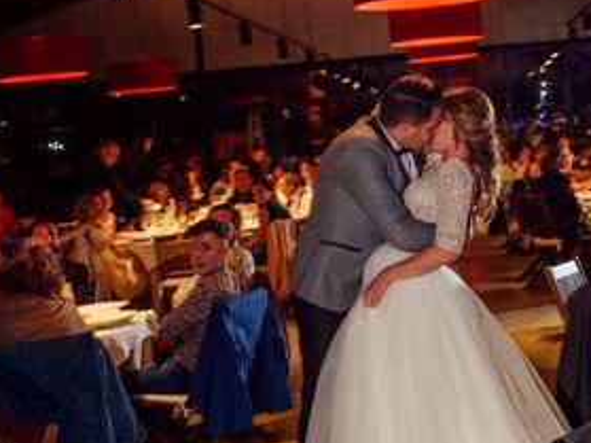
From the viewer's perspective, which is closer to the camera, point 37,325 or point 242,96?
point 37,325

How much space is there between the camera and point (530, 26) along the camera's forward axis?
75.8 ft

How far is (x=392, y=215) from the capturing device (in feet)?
15.4

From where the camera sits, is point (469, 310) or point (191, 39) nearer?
point (469, 310)

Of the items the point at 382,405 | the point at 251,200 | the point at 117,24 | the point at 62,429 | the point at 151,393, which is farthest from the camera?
the point at 117,24

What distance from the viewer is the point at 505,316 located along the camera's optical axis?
10512mm

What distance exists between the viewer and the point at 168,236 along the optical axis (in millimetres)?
14035

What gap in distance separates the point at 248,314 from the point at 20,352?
1193 mm

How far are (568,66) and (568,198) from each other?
11893 mm

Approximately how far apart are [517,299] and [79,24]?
13698 mm

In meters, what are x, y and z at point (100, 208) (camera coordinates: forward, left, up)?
(9.83, 1.38, 0.09)

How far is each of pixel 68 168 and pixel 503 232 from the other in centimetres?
929

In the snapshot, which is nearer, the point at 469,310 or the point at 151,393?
the point at 469,310

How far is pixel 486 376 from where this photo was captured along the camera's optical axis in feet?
15.0

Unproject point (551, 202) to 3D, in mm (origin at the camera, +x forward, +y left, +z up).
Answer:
(12456, -2384, 177)

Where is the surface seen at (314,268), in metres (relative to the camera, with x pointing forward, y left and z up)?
(4.94, -0.07, -0.17)

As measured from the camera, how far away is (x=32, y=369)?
5.37 metres

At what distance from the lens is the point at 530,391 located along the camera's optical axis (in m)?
4.68

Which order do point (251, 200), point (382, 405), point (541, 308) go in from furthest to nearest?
point (251, 200)
point (541, 308)
point (382, 405)

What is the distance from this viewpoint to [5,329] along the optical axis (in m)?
5.72

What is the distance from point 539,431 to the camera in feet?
15.2

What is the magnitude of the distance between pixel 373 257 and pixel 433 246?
0.24 meters

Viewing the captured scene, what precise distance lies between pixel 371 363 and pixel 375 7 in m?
5.04
